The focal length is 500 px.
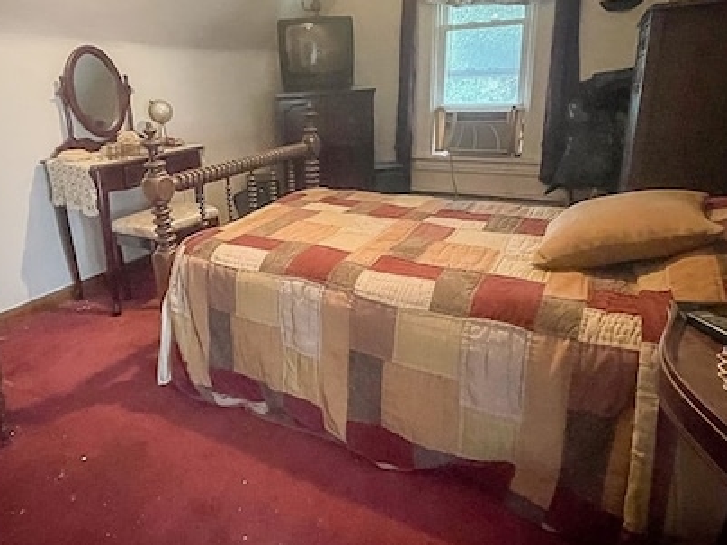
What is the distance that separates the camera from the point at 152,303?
2.69m

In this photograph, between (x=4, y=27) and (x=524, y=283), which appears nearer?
(x=524, y=283)

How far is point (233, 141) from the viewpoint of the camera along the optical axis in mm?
3801

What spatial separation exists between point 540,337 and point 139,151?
7.19 ft

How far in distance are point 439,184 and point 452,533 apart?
11.2 ft

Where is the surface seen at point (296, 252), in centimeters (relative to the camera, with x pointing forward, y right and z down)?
(158, -22, -7)

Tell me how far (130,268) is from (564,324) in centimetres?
273

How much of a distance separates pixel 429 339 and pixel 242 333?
25.3 inches

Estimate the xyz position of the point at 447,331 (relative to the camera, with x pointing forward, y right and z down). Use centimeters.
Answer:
(133, 21, 15)

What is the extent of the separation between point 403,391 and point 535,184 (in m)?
3.18

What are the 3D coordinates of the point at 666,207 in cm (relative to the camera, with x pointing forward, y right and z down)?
(137, 79, -18)

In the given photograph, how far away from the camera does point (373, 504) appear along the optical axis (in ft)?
4.80

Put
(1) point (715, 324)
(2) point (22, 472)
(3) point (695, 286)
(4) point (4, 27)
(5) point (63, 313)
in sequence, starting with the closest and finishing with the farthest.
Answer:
(1) point (715, 324) < (3) point (695, 286) < (2) point (22, 472) < (4) point (4, 27) < (5) point (63, 313)

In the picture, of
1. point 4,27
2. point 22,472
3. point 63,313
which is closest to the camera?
point 22,472

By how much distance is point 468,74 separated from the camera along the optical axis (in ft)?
13.3

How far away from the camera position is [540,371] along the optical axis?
1.25 m

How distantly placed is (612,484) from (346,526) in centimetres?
66

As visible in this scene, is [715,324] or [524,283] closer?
[715,324]

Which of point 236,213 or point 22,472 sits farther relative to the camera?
point 236,213

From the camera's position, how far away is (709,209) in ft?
5.21

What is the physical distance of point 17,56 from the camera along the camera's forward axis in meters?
2.18

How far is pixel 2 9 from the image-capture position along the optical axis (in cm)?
202

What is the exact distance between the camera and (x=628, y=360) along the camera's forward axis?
3.82 feet
